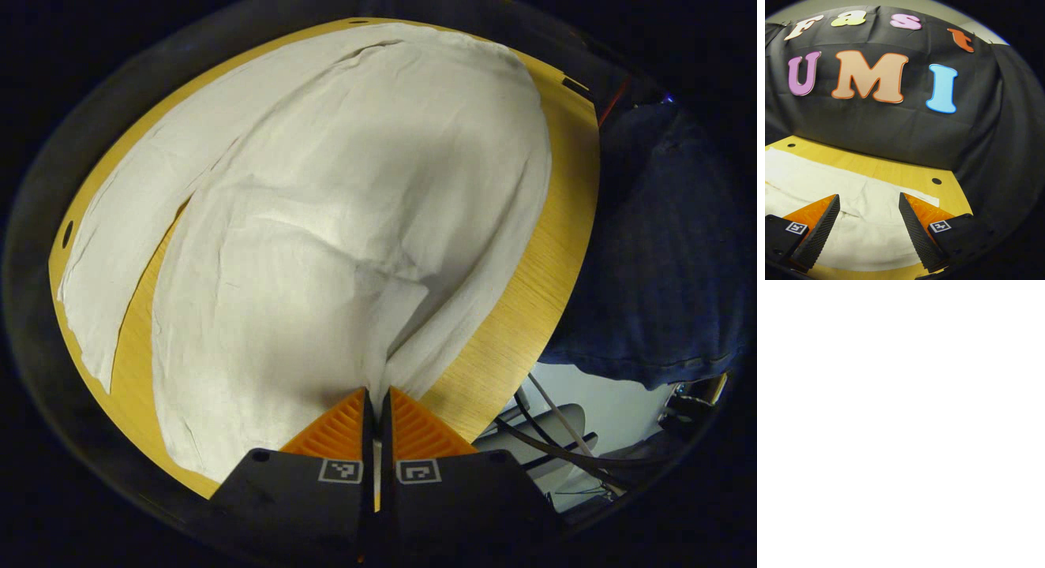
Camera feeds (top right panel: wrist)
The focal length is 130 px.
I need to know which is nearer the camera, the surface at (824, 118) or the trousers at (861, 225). the trousers at (861, 225)
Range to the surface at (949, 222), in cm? approximately 7.7 cm
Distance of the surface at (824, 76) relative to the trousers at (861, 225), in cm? approximately 74.0 cm
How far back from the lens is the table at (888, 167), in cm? approximately 58.5 cm
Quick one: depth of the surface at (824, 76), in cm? approximately 46.0 cm
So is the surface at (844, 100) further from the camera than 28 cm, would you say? yep
